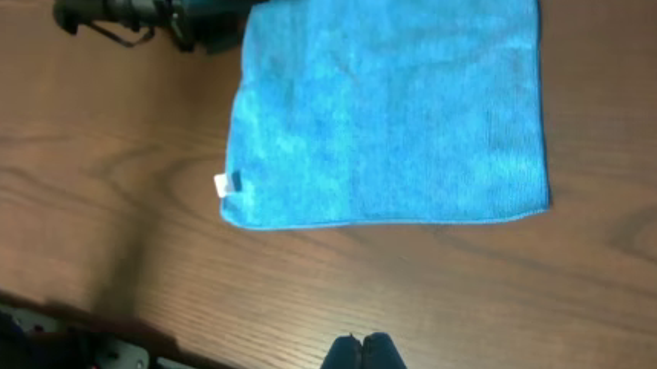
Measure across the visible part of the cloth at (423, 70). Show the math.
Real size ≈ 28.7 cm
Edges: (244, 76), (538, 67)
Size in pixels = sqrt((538 - 244)^2 + (76 - 67)^2) = 294 px
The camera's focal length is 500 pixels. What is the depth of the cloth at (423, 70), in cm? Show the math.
Depth = focal length * real size / size in pixels = 500 * 28.7 / 294 = 48.8 cm
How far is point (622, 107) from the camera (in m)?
0.38
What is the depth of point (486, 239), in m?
0.40
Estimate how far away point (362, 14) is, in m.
0.48
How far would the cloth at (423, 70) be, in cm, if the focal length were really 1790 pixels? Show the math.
Depth = focal length * real size / size in pixels = 1790 * 28.7 / 294 = 174.7 cm
